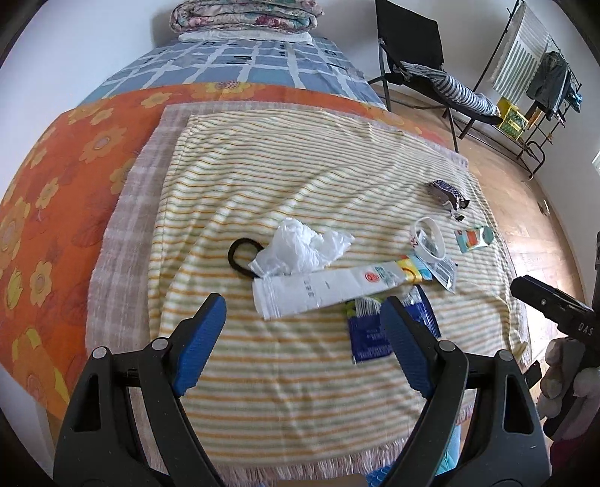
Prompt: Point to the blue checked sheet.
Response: <244, 64>

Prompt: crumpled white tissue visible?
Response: Yes.

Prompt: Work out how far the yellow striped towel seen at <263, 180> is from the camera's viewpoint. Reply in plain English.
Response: 26.5cm from the camera.

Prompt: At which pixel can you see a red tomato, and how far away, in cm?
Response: I can't find the red tomato in this picture.

